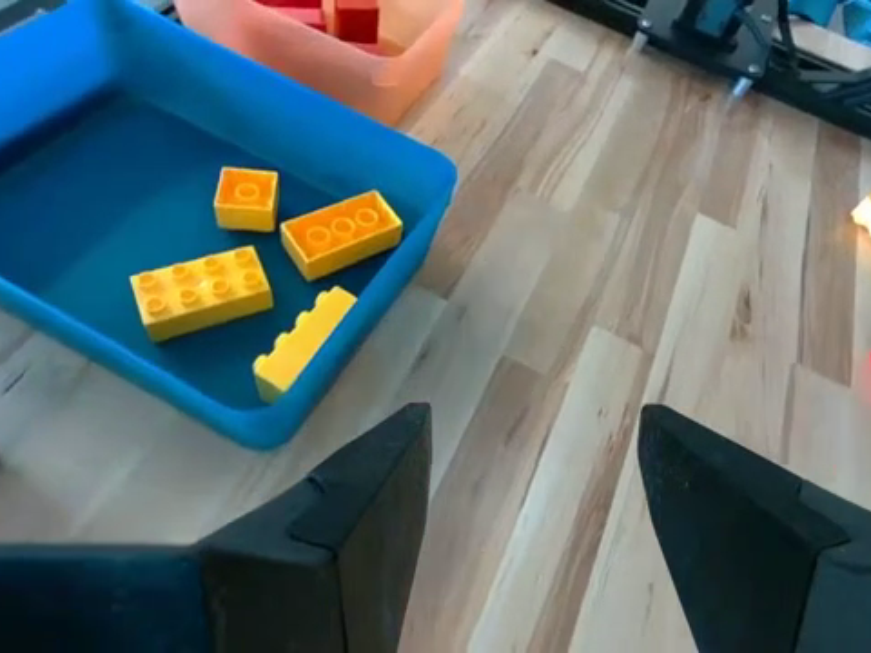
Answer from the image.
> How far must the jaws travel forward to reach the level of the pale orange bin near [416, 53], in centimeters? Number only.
33.4
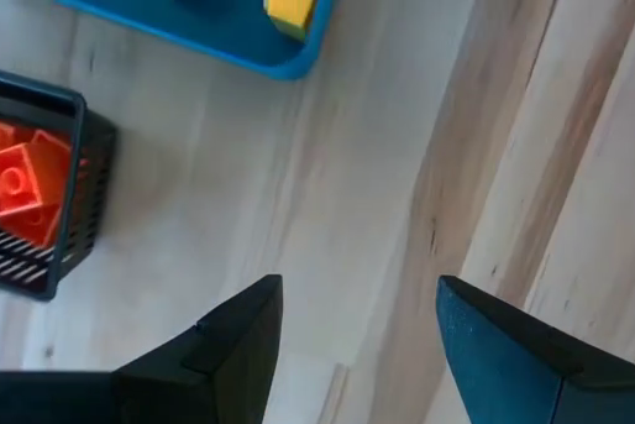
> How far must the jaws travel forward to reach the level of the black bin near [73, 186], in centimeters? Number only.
9.9
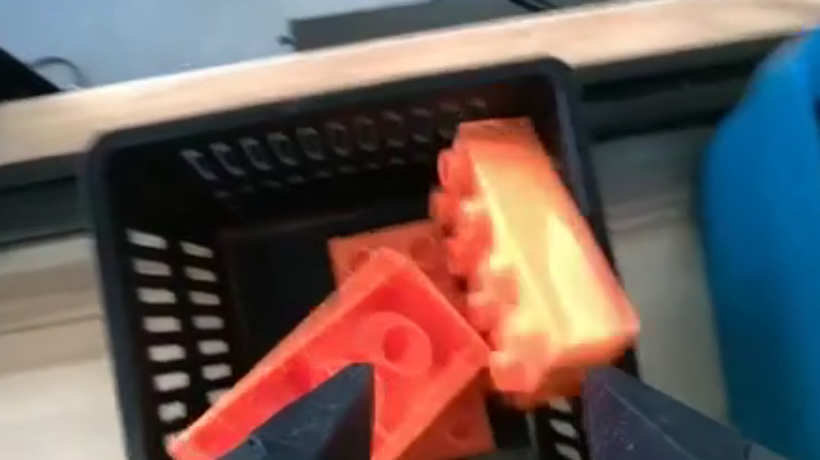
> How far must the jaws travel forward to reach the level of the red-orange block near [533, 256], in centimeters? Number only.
2.8
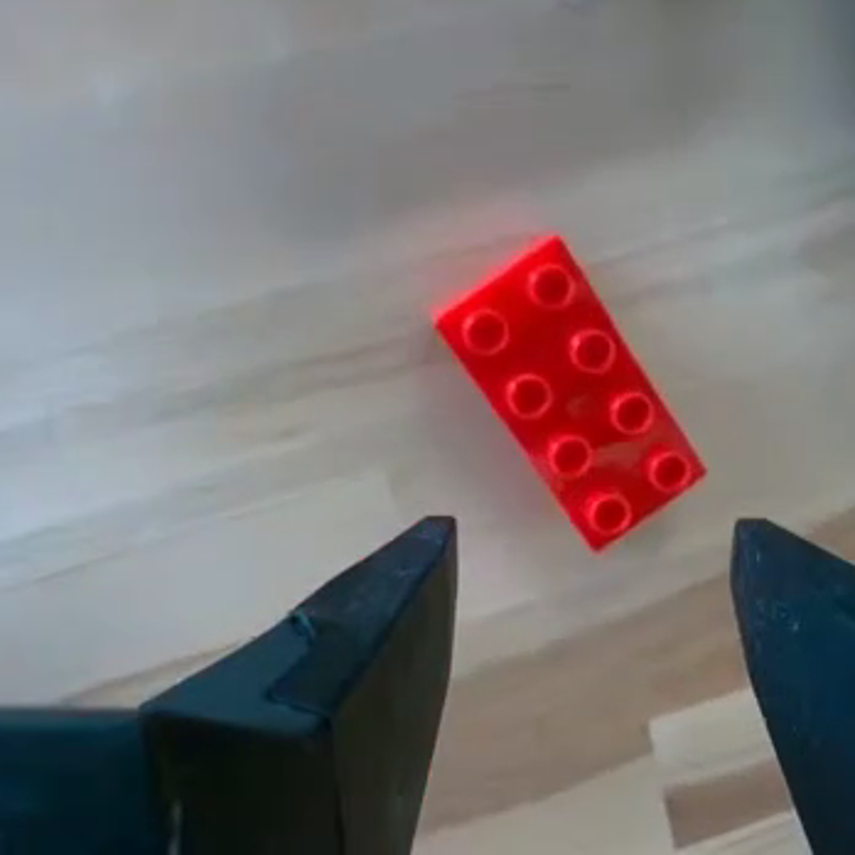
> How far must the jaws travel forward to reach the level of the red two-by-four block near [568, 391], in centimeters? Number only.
6.6
